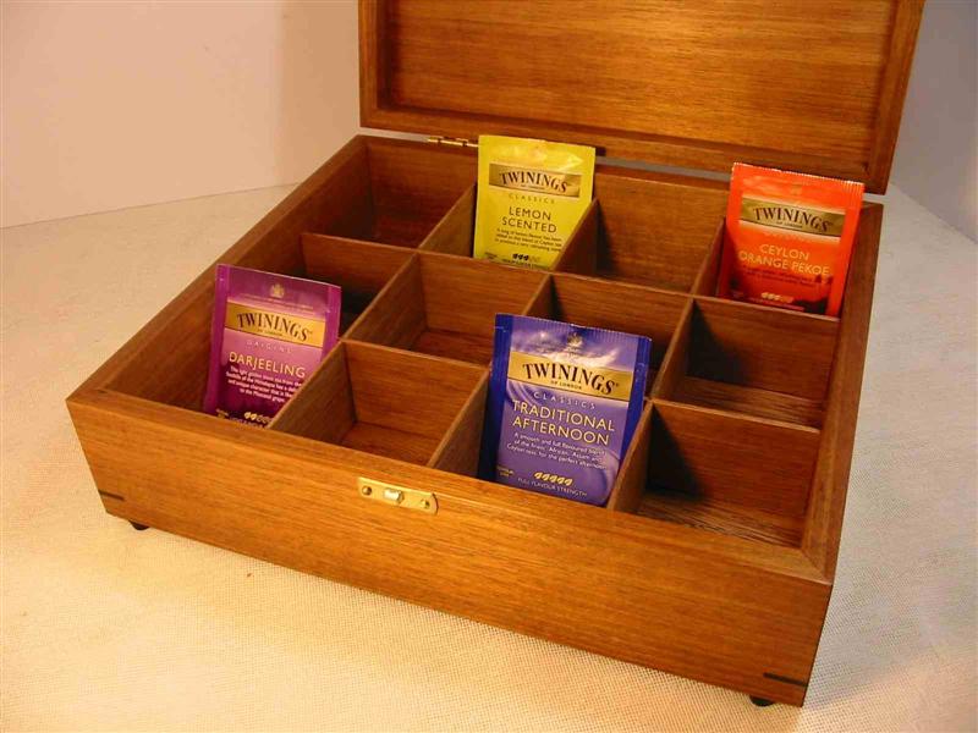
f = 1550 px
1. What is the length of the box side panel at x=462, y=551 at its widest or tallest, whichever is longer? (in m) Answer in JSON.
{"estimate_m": 0.296}
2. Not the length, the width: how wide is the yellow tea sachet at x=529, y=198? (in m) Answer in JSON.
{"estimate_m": 0.067}
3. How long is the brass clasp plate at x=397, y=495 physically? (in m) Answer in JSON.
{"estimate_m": 0.031}
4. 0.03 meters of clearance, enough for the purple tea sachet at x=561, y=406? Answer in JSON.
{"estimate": false}
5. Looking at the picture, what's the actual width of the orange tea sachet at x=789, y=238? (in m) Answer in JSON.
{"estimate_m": 0.064}
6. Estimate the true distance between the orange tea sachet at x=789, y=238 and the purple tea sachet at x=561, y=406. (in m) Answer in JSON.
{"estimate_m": 0.161}
